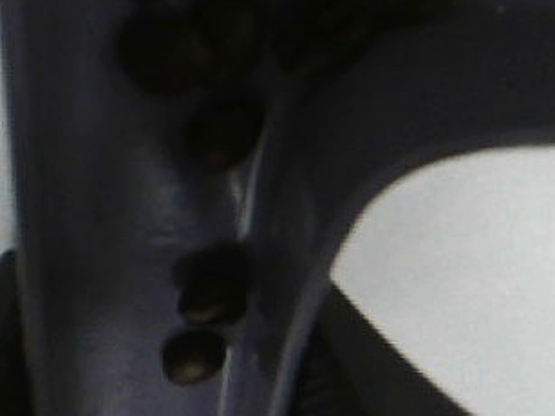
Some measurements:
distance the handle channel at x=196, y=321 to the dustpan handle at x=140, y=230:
0.015 m
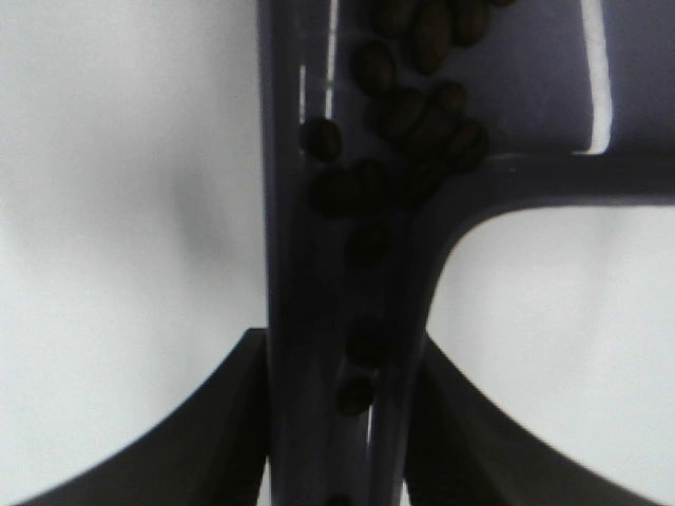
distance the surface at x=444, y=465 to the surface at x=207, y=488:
0.037 m
